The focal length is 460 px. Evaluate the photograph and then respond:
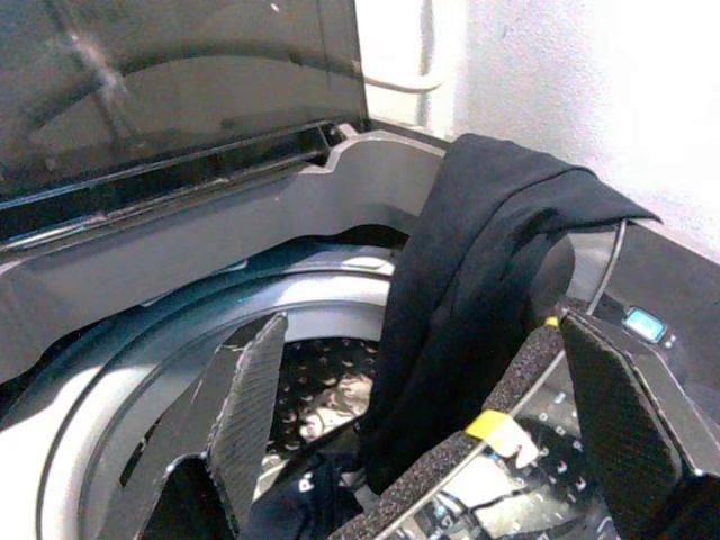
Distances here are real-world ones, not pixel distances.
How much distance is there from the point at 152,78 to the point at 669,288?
0.385 metres

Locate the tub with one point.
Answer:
(325, 370)

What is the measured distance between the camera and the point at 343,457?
575 millimetres

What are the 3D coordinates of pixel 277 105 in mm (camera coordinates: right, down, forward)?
(-79, -150, 418)

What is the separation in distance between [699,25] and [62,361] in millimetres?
761

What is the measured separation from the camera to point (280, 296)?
1.628 feet

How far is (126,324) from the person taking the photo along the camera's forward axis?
0.405 m

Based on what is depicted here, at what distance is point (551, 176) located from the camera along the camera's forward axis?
333 millimetres

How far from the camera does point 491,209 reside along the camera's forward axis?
33.9cm

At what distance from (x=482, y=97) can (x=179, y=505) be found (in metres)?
0.821

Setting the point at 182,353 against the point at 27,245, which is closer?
the point at 27,245

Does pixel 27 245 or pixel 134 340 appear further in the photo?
pixel 134 340

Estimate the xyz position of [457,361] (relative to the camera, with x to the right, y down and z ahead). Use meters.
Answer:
(0.072, 0.071, 0.350)

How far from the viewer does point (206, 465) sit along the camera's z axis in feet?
0.218

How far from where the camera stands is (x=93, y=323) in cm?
38.6

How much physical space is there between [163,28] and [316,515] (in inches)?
19.81

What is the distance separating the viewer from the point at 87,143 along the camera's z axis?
0.332 meters

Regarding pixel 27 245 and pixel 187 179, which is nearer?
pixel 27 245
